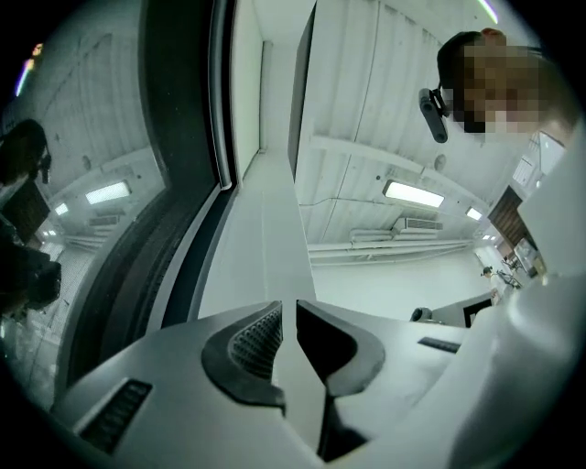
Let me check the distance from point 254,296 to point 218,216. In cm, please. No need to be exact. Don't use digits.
Twenty-three centimetres.
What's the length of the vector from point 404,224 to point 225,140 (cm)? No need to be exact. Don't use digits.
Two hundred fifty-five centimetres.
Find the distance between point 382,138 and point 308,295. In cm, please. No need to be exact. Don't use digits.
One hundred seventy-four centimetres.
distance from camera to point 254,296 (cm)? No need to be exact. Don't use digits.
Twenty-five centimetres.
